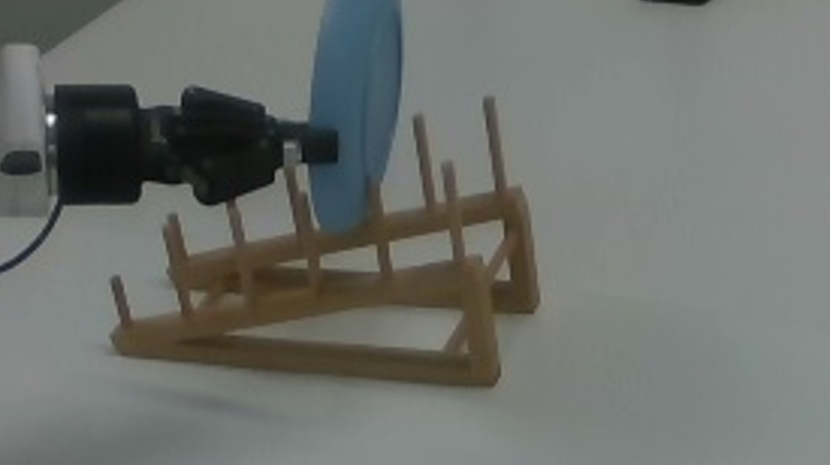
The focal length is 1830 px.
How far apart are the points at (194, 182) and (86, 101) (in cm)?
8.4
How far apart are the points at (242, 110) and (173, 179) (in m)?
0.084
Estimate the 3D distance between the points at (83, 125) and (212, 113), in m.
0.090
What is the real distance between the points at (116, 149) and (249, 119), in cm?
9.7
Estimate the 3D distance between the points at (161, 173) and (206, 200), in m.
0.037
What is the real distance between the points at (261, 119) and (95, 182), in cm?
11.8
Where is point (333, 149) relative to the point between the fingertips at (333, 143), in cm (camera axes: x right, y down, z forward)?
0.0, 0.5, -0.8
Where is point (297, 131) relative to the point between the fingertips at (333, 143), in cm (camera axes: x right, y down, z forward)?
-2.2, -0.6, -1.6
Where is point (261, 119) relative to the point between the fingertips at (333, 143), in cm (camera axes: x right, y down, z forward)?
-4.6, -1.4, -0.8
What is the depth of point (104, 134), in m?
1.114
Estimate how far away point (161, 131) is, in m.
1.149
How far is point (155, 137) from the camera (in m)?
1.141
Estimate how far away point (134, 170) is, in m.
1.123
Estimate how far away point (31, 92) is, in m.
1.062
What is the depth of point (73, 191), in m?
1.128
